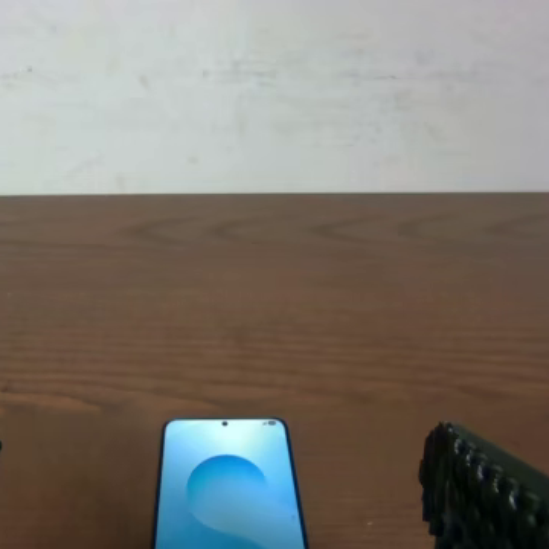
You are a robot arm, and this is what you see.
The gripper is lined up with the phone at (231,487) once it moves 0.01 metres to the right and 0.15 metres down.
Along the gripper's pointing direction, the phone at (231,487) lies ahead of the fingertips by 0.12 metres.
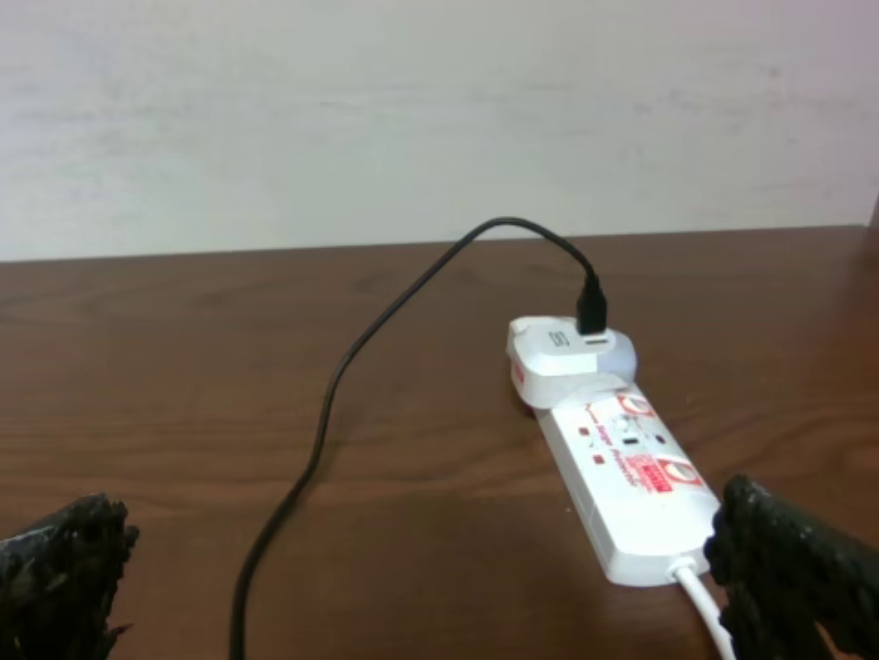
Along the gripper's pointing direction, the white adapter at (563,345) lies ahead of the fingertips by 0.25 metres.
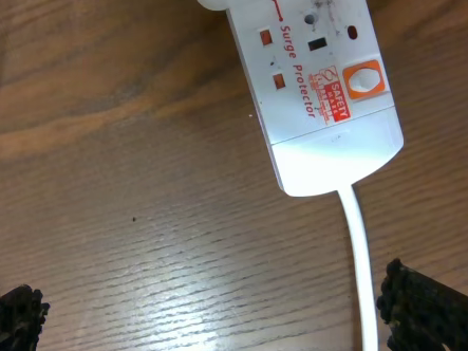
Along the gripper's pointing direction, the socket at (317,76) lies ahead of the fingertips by 0.10 metres.
